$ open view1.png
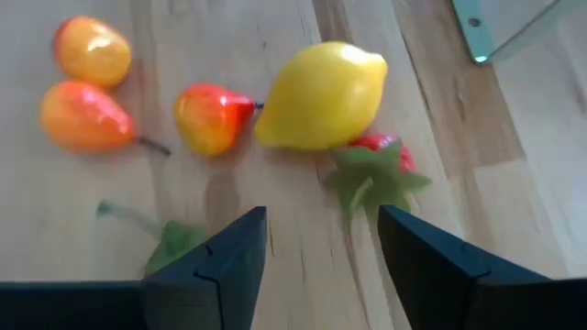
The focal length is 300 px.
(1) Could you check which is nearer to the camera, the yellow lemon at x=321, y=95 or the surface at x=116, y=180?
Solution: yellow lemon at x=321, y=95
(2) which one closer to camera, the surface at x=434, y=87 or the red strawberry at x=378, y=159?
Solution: red strawberry at x=378, y=159
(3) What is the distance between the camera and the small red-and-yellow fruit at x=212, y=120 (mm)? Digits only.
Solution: 123
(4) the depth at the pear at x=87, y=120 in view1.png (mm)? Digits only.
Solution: 123
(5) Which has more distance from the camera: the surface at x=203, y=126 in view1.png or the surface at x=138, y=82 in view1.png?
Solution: surface at x=138, y=82 in view1.png
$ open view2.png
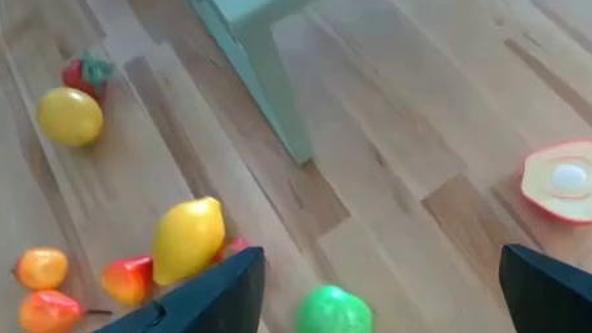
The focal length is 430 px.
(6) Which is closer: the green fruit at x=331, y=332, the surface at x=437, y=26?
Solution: green fruit at x=331, y=332
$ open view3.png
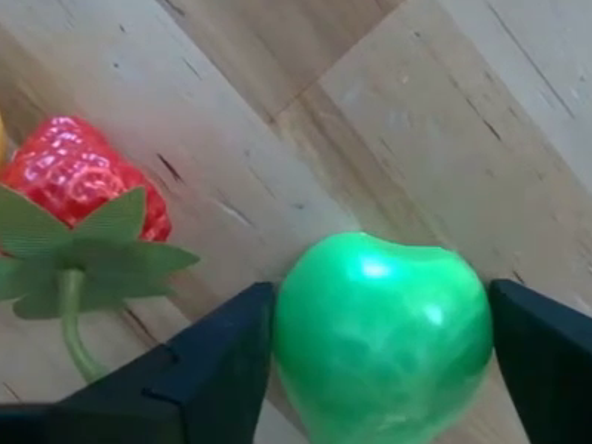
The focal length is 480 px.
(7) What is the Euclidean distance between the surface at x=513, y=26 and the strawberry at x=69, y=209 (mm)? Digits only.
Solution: 86
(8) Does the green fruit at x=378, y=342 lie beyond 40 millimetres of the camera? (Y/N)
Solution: Y
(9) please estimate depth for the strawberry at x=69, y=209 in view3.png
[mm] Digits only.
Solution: 75
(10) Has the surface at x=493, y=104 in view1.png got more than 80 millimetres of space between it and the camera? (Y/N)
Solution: Y
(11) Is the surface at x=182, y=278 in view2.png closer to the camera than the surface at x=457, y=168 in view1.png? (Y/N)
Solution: N
